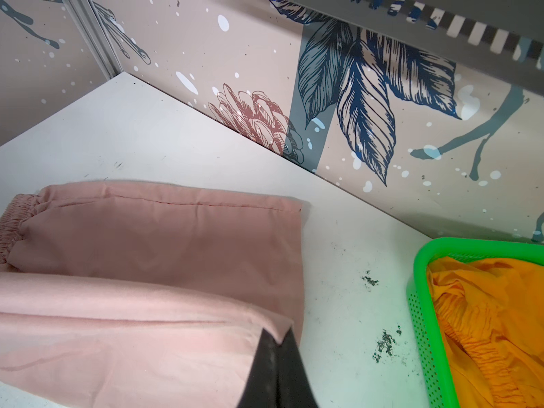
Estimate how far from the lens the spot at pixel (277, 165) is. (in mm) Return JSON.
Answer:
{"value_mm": 511}
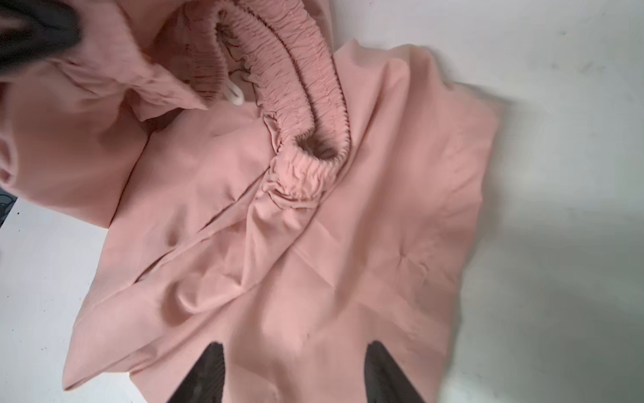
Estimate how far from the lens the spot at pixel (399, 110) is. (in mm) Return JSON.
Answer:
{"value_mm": 181}
